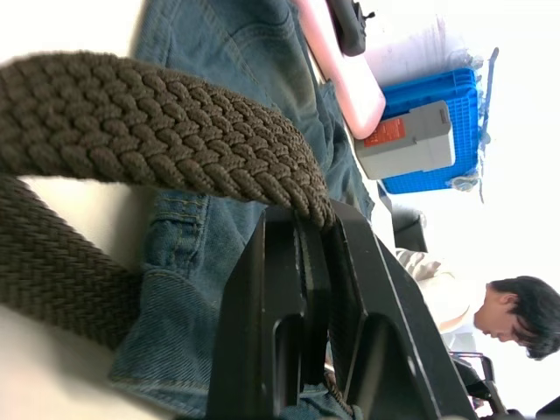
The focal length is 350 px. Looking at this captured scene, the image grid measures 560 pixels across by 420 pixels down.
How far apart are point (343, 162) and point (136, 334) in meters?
0.379

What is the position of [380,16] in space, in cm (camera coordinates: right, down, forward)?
(18.3, -34.9, 61.6)

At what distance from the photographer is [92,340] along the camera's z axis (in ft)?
0.407

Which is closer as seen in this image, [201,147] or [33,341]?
[201,147]

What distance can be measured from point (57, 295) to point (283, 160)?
9.7 cm

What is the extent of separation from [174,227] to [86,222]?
38 mm

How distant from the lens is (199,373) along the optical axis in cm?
12.9

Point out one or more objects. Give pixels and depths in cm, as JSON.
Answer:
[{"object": "strap", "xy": [175, 131], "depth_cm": 6.3}]

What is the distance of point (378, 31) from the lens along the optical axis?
64.2 centimetres

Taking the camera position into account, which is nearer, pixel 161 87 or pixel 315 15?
pixel 161 87

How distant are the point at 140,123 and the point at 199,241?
0.355ft

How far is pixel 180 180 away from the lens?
0.202 ft

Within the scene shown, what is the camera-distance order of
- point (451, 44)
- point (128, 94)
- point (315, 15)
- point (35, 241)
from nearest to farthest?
point (128, 94)
point (35, 241)
point (315, 15)
point (451, 44)

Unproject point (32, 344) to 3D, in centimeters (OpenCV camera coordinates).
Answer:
(-8.0, 4.4, 10.8)

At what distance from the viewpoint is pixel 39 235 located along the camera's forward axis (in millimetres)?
109

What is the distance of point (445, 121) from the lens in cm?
65.6

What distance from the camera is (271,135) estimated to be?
2.82 inches

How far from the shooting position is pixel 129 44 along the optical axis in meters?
0.170
